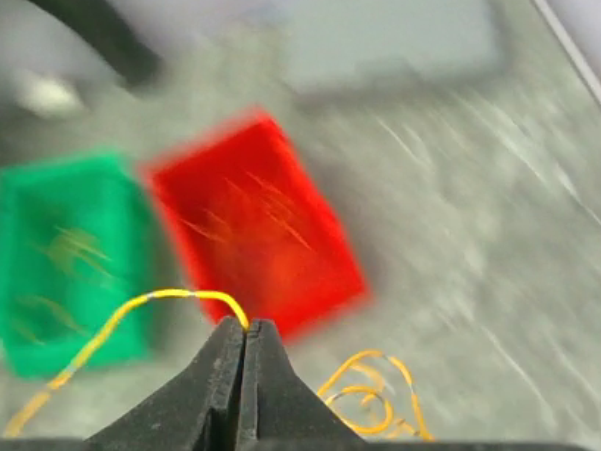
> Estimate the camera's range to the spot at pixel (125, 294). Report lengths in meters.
~0.505 metres
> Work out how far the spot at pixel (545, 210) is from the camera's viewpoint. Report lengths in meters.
~0.549 metres
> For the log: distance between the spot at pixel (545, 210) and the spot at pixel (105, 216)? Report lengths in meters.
~0.401 metres
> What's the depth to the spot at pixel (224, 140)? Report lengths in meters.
~0.546 metres
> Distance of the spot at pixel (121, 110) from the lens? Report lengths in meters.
~0.682 metres
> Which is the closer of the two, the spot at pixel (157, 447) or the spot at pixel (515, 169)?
the spot at pixel (157, 447)
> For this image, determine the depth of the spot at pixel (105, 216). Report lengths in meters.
~0.611 metres
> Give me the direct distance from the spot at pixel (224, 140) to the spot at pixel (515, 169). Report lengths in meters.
~0.256 metres
